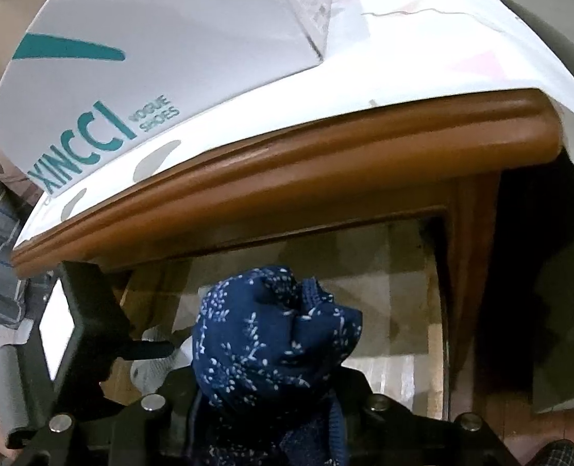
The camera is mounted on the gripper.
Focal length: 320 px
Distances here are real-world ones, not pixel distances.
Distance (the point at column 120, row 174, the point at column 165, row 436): 15.2 centimeters
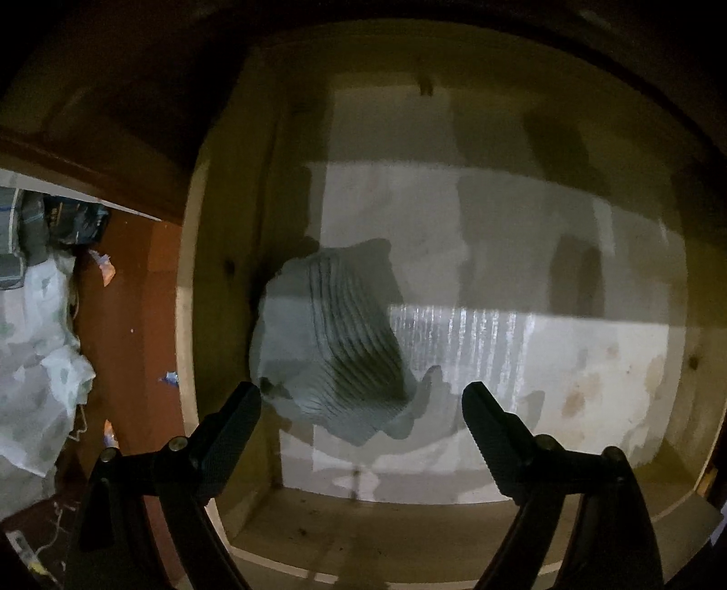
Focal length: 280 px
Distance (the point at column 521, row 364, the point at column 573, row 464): 8.5 centimeters
